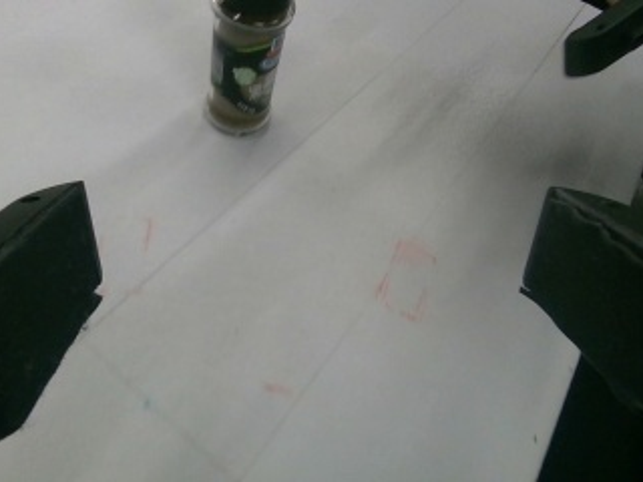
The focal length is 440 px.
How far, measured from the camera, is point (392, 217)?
26.7 cm

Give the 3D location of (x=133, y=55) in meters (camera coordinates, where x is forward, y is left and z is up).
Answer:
(0.280, 0.125, 0.124)

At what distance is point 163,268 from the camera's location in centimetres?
21.2

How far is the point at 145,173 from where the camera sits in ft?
0.778

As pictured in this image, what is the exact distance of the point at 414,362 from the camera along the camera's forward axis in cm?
22.3

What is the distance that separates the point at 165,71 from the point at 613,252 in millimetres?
280

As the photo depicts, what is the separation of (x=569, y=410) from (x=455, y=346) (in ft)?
0.211

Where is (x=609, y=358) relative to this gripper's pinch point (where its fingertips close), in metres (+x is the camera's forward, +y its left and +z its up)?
(-0.035, -0.050, -0.023)

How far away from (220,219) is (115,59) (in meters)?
0.139

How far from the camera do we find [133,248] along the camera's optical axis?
0.700 ft

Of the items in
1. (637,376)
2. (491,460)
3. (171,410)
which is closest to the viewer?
(637,376)

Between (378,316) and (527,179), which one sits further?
(527,179)

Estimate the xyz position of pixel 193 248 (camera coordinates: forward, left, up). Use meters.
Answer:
(0.222, 0.067, -0.004)

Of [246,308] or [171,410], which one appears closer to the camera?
[171,410]

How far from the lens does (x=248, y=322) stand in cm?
21.0

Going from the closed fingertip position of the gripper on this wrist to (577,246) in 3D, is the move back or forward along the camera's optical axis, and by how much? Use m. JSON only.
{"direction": "back", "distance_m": 0.029}

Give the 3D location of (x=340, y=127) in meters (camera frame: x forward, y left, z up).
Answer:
(0.294, -0.012, 0.076)

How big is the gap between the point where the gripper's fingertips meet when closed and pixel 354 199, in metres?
0.162

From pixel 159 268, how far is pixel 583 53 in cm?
20.7

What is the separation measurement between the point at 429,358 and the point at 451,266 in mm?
60

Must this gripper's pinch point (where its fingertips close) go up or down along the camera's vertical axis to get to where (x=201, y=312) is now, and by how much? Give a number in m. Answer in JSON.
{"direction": "down", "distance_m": 0.039}

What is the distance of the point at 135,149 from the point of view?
9.59 inches

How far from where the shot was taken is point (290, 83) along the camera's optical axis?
0.996ft

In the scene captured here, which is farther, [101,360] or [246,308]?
[246,308]

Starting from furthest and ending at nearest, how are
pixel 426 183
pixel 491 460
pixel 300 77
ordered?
pixel 300 77 → pixel 426 183 → pixel 491 460

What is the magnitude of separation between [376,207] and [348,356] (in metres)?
0.095

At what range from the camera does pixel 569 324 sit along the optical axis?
0.264 feet
